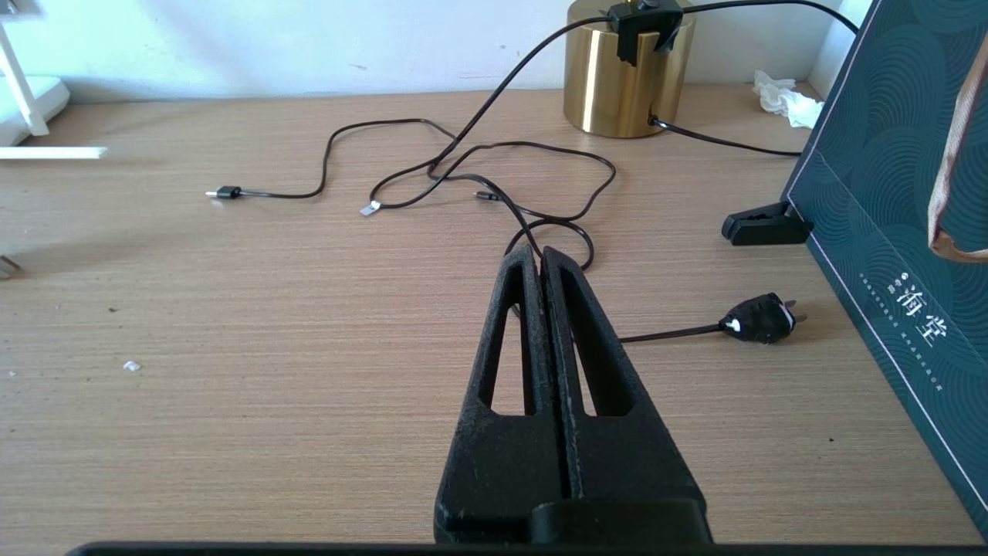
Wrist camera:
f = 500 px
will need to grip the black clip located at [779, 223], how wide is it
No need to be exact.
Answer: I'd estimate 3 cm.
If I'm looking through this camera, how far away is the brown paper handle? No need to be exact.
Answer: Around 26 cm.
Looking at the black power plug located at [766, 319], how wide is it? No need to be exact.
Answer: I'd put it at 3 cm.
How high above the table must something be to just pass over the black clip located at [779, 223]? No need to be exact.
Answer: It reaches 2 cm.
